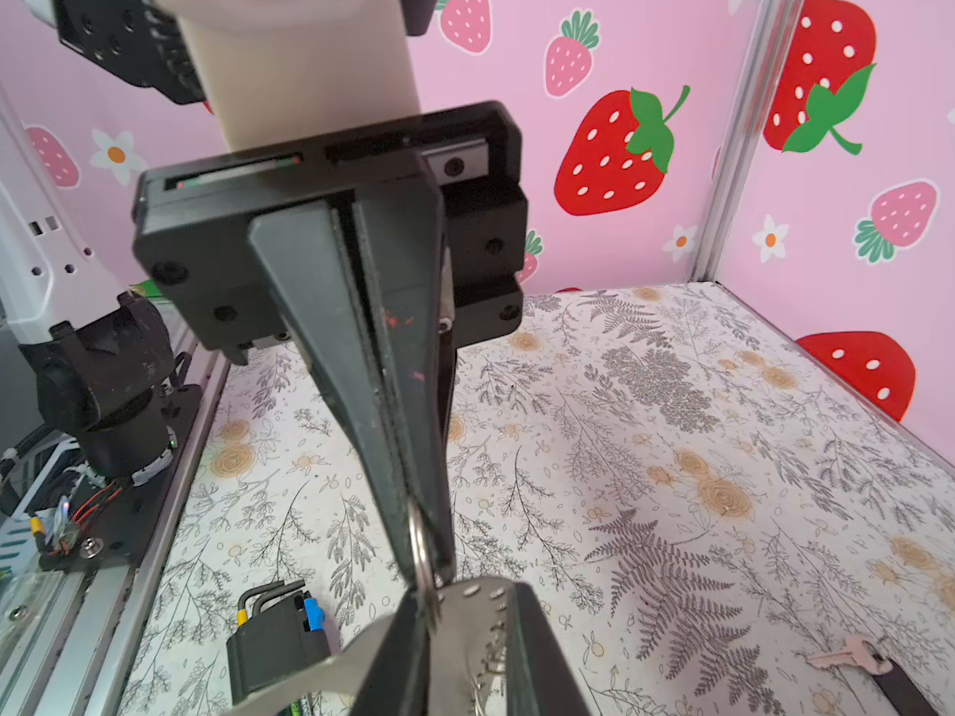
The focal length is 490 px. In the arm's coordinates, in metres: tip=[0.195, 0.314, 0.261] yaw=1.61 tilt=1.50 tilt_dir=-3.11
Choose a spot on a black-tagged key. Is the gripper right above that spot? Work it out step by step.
Black-tagged key: at (891, 682)
Where the gripper would land: (461, 632)
Error right in the image ≈ 0.295 m
Error up in the image ≈ 0.108 m, after correcting for the viewing angle (in raw pixels, the point is below the landing spot)
Image right, in the arm's axes = (cos(yaw), sin(yaw)) = (cos(1.61), sin(1.61)) = (-0.039, 0.999)
Image up, in the arm's axes = (-sin(yaw), cos(yaw)) = (-0.999, -0.039)
Move = error right · image right + error up · image up = 0.295 · (-0.039, 0.999) + 0.108 · (-0.999, -0.039) = (-0.119, 0.290) m
Target = tip + move = (0.195, 0.314) + (-0.119, 0.290) = (0.076, 0.604) m
Length of the move = √((-0.119)² + 0.290²) = 0.313 m
Lined up (within 0.02 m)? 0.313 ≥ 0.02, so no
